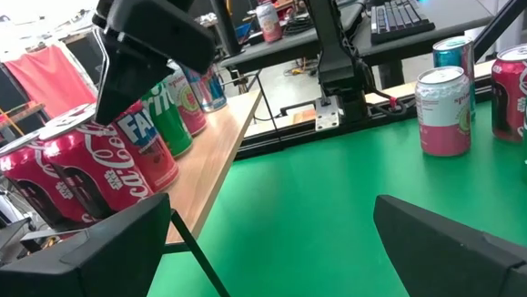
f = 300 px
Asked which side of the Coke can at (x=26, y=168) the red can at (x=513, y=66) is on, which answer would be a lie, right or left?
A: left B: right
A
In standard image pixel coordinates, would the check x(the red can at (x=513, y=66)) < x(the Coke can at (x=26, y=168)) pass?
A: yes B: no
B
